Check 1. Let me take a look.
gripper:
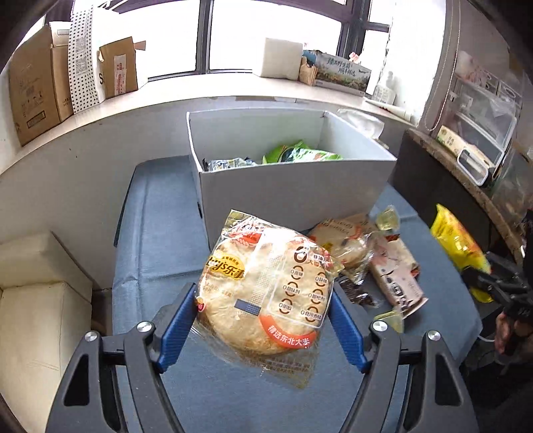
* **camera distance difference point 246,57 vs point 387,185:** 26.9 centimetres
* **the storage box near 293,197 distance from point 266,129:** 20.5 centimetres
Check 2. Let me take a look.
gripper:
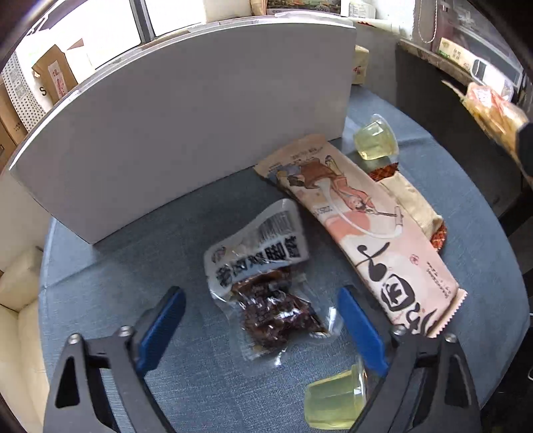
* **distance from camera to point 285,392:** 9.2 centimetres
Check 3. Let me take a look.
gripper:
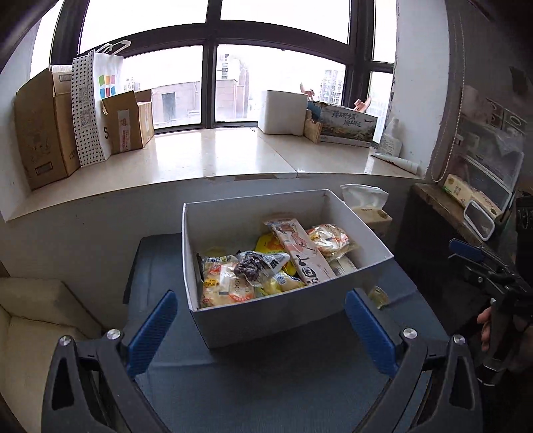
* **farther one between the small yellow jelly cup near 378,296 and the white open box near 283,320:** The small yellow jelly cup
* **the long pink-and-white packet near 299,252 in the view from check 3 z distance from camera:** 32.6 centimetres
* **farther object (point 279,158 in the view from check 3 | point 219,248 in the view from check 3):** Point 279,158 in the view from check 3
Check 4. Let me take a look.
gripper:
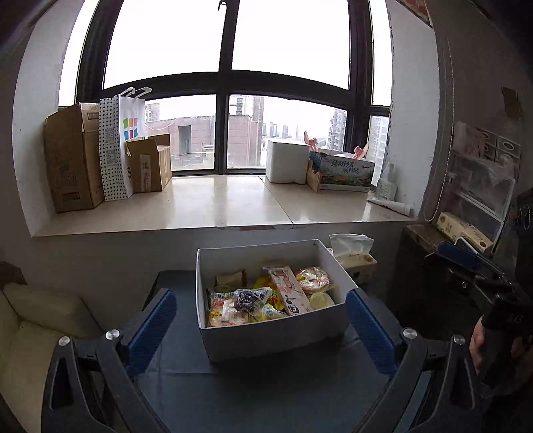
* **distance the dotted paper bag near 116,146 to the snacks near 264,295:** 68.9 centimetres
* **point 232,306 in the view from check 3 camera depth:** 19.3 centimetres
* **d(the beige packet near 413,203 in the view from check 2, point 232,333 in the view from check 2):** 15.7 centimetres
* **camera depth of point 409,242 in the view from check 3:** 82.0 centimetres
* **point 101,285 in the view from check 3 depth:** 47.9 centimetres
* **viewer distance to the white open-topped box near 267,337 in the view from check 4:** 30.1 centimetres
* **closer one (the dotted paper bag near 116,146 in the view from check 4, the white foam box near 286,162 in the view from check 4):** The dotted paper bag
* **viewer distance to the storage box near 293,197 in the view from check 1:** 23.5 centimetres
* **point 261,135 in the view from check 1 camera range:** 36.8 centimetres
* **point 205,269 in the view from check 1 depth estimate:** 11.2 centimetres
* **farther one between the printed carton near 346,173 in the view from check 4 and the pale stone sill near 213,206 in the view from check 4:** The printed carton
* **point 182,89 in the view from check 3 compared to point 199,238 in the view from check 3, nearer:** Point 199,238 in the view from check 3
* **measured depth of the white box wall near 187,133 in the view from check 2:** 12.2 centimetres
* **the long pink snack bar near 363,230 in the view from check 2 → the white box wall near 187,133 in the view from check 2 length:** 13.1 centimetres
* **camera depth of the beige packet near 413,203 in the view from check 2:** 12.4 centimetres
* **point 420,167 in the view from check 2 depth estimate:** 16.4 centimetres
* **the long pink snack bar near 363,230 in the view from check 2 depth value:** 11.2 centimetres
